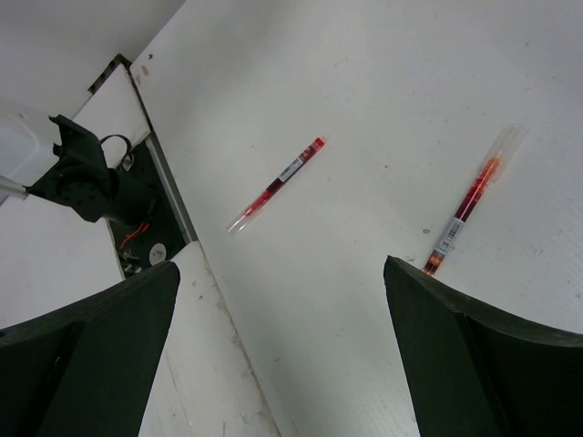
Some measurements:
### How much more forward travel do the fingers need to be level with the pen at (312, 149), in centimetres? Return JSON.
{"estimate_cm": 21.1}

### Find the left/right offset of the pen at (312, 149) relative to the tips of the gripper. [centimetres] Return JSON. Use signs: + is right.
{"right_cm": 2.6}

